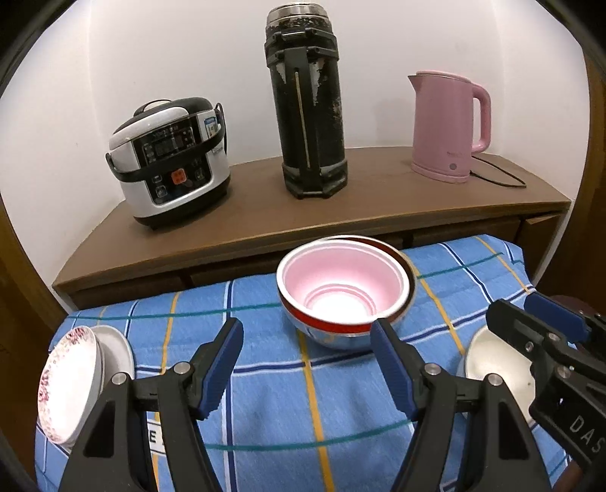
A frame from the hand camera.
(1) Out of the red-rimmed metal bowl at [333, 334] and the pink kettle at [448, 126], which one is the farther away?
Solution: the pink kettle
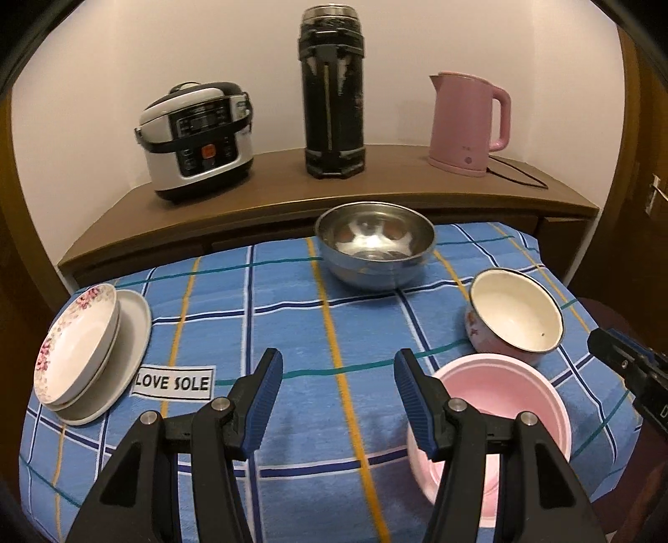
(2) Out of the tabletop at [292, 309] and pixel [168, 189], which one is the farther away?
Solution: pixel [168, 189]
